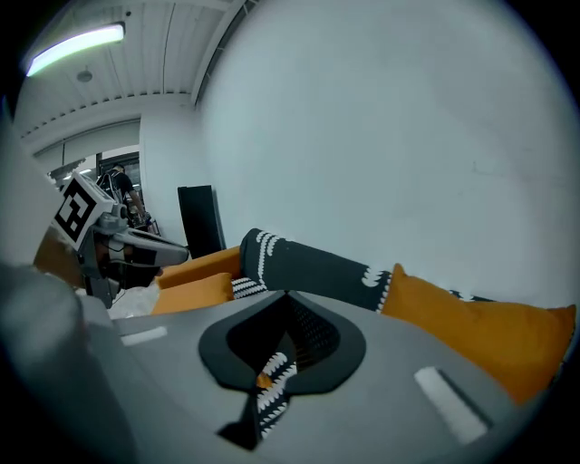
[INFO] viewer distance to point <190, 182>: 1.76 m
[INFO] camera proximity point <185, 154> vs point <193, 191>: point <193, 191>
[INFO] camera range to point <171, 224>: 1.77 m
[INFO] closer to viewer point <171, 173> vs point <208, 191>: point <208, 191>
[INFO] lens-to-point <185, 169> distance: 1.67 m
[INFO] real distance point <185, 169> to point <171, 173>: 0.22 m
